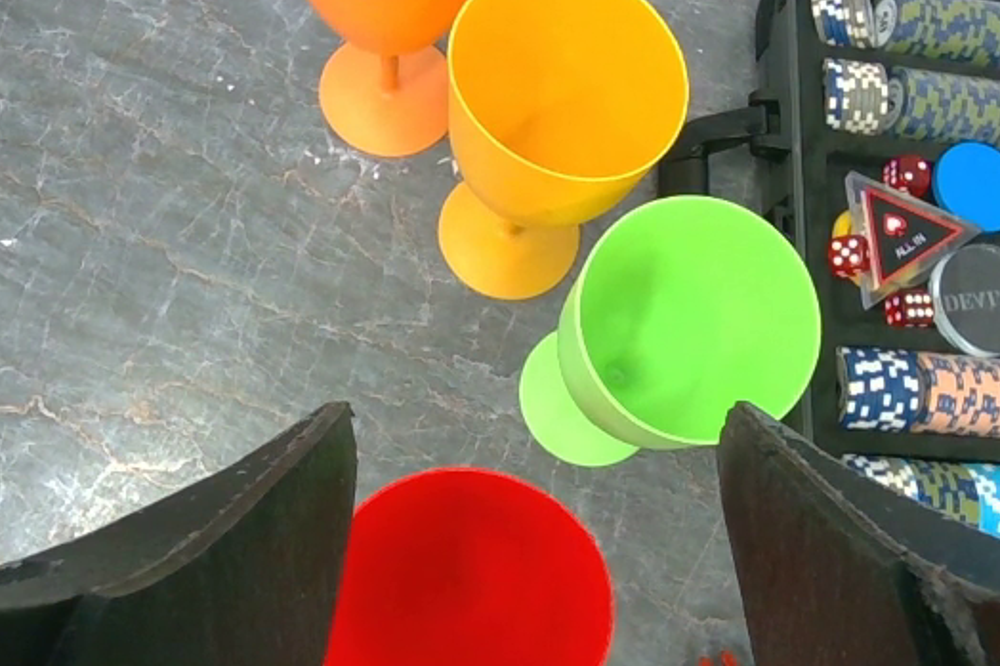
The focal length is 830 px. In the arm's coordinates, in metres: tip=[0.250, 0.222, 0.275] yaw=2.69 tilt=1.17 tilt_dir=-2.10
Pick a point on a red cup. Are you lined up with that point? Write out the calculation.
Red cup: pixel (474, 598)
Where the gripper would land if it went straight down: (484, 472)
Offset right in the image: about -0.001 m
Offset up in the image: about -0.037 m
Image right, in the arm's axes = (cos(yaw), sin(yaw)) = (cos(2.69), sin(2.69)) = (-0.900, 0.436)
Image up, in the arm's axes = (-sin(yaw), cos(yaw)) = (-0.436, -0.900)
Move = offset right * image right + offset up * image up = -0.001 * (-0.900, 0.436) + (-0.037) * (-0.436, -0.900) = (0.017, 0.033) m
Target = tip + move = (0.250, 0.222) + (0.017, 0.033) = (0.267, 0.255) m
Length of the move = sqrt(0.017^2 + 0.033^2) = 0.037 m
Lined up (within 0.02 m)? 0.037 >= 0.02, so no
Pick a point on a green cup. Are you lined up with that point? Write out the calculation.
Green cup: pixel (682, 340)
Where the gripper would land if it went straight down: (484, 472)
Offset right in the image: about 0.084 m
Offset up in the image: about 0.058 m
Image right, in the arm's axes = (cos(yaw), sin(yaw)) = (cos(2.69), sin(2.69)) = (-0.900, 0.436)
Image up, in the arm's axes = (-sin(yaw), cos(yaw)) = (-0.436, -0.900)
Move = offset right * image right + offset up * image up = 0.084 * (-0.900, 0.436) + 0.058 * (-0.436, -0.900) = (-0.101, -0.016) m
Target = tip + move = (0.250, 0.222) + (-0.101, -0.016) = (0.149, 0.206) m
Length of the move = sqrt((-0.101)^2 + (-0.016)^2) = 0.102 m
Lined up (within 0.02 m)? 0.102 >= 0.02, so no
